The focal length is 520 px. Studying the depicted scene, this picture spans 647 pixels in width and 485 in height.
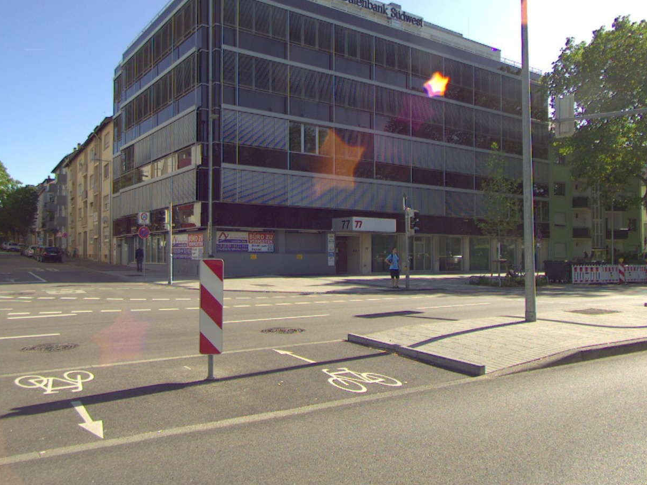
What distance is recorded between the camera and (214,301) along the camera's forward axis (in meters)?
5.67

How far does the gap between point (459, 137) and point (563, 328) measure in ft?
117

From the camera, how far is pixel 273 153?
1248 inches

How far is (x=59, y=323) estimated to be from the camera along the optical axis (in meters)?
9.20

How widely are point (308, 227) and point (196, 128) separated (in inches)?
364

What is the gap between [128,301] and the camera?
44.8 ft

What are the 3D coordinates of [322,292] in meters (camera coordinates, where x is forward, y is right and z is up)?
(18.35, -0.08, -1.64)

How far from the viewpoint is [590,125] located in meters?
39.6

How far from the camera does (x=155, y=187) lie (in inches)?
1331

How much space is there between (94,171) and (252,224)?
2710 centimetres

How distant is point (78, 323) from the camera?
9308mm

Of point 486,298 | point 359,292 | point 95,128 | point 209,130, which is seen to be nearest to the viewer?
point 486,298

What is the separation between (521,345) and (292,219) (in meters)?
25.4

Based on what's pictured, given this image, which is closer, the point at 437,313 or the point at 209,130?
the point at 437,313

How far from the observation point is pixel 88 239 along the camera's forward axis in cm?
5173

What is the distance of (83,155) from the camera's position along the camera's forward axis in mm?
56056

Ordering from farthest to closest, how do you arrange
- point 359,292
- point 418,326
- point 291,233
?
point 291,233
point 359,292
point 418,326

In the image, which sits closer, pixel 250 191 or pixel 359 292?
pixel 359 292

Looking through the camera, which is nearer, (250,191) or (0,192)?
(250,191)

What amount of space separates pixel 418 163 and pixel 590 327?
31550 millimetres

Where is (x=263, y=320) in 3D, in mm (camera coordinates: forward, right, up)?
(10143, -1177, -1465)

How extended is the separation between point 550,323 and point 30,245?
6291 cm

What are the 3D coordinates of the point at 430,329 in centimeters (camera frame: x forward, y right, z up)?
(866, 166, -133)
